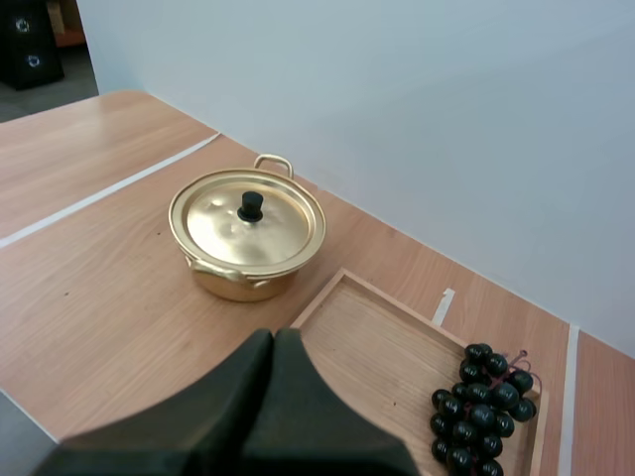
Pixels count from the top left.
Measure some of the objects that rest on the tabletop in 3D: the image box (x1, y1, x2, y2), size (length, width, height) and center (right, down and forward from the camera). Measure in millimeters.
1. gold pot with lid: [170, 155, 325, 301], [320, 163, 99], [-89, -51, 481] mm

